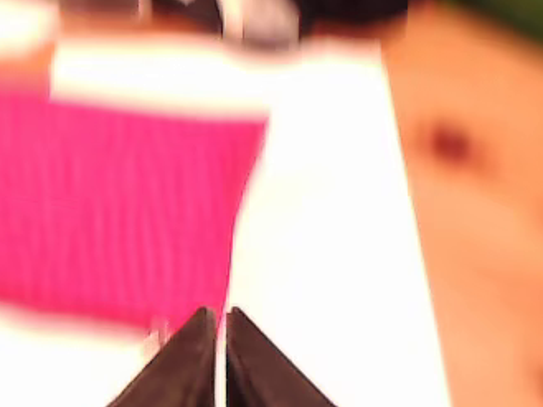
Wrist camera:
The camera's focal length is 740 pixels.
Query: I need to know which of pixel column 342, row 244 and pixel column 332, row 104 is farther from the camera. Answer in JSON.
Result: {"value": "pixel column 332, row 104"}
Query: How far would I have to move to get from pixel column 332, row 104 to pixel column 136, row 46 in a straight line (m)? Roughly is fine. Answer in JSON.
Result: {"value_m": 0.14}
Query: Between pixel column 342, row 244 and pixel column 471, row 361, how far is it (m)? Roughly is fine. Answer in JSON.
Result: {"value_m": 0.08}
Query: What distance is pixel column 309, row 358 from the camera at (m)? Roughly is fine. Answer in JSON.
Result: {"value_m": 0.33}
